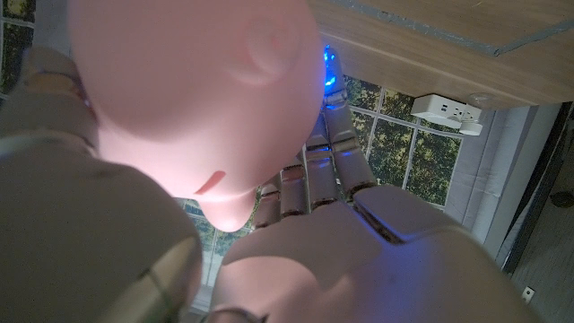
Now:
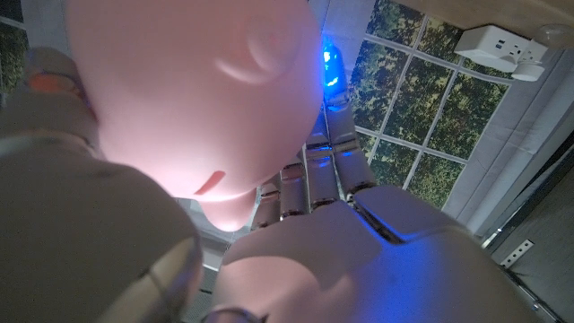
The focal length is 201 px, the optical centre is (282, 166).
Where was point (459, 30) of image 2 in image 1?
[411, 97]
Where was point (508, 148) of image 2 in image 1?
[476, 192]
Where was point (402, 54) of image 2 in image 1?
[368, 117]
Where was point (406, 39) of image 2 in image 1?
[370, 106]
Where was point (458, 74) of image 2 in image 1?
[419, 131]
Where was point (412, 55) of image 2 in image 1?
[377, 117]
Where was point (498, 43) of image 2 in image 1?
[442, 107]
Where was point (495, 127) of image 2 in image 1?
[460, 175]
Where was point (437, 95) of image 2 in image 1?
[404, 149]
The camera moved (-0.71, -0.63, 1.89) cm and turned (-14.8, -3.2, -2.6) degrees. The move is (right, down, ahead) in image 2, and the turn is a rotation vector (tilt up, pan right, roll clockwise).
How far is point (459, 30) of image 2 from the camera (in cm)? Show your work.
In image 1: (411, 97)
Lens distortion: small, but non-square pixels can throw off triangulation
Estimated depth ≈ 49.2 cm
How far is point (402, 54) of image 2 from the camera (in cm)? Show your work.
In image 1: (368, 117)
Lens distortion: small, but non-square pixels can throw off triangulation
Estimated depth ≈ 51.1 cm
